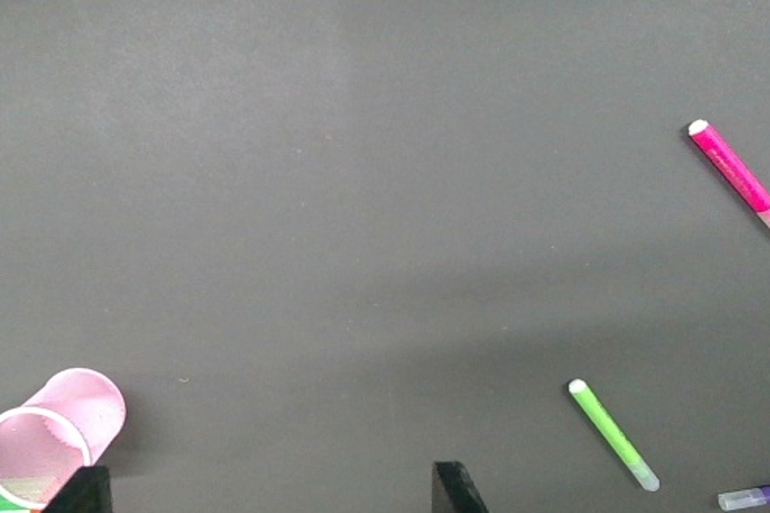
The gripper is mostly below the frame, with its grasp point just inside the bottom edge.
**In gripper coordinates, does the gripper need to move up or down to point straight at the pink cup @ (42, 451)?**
Move down.

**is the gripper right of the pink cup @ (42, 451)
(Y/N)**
Y

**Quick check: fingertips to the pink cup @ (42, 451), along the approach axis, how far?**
14.2 in more.

